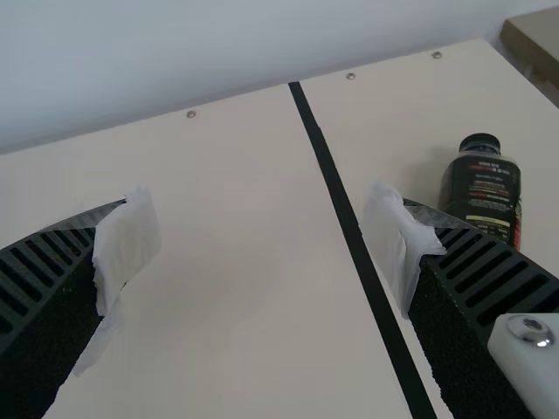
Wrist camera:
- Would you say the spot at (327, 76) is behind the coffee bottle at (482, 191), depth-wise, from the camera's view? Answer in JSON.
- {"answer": true}
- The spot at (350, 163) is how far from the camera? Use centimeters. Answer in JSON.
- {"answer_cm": 43.5}
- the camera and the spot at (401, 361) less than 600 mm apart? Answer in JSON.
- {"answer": true}
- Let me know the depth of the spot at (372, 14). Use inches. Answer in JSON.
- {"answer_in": 21.0}
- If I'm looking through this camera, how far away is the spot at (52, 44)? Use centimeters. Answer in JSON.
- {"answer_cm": 48.0}
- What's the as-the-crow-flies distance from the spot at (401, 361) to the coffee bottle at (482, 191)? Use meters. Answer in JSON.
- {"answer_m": 0.166}
